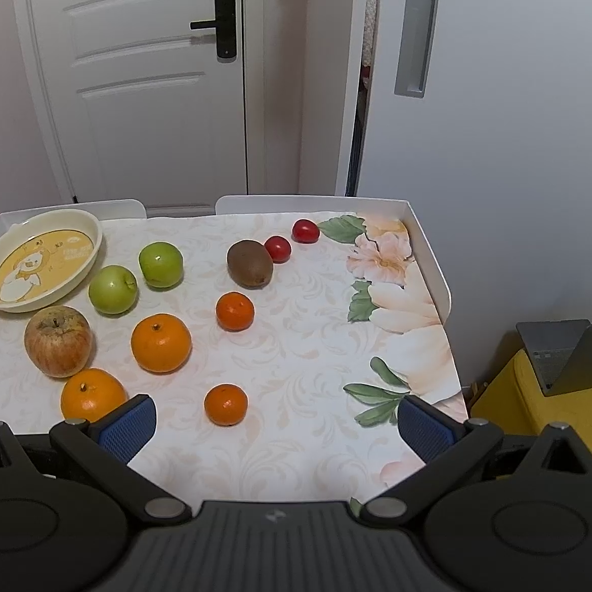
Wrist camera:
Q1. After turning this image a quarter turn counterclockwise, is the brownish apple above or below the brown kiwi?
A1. below

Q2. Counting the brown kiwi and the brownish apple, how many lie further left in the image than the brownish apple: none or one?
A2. none

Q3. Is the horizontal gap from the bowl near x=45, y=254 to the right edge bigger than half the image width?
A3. yes

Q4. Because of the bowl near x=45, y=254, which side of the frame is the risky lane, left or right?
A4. left

